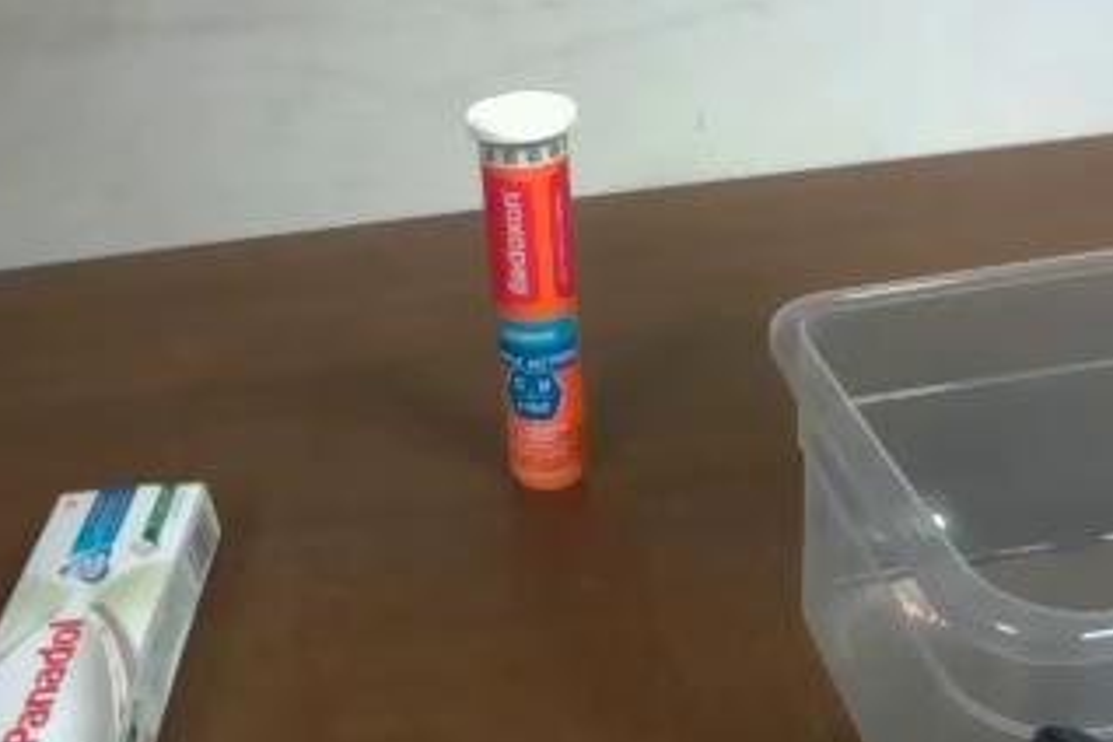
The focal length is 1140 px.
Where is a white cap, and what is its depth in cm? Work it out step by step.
Position in the image: (519, 117)
Endpoints: (467, 119), (572, 119)
Size in the image = 572 − 467 = 105 px
Real size ≈ 3.2 cm
Depth = focal length × real size ÷ size in the image = 1140 × 3.2 ÷ 105 = 34.7 cm
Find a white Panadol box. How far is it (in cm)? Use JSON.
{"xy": [54, 726], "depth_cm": 30.0}
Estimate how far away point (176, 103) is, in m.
0.584
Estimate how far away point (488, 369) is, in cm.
48.2
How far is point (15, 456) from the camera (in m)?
0.460
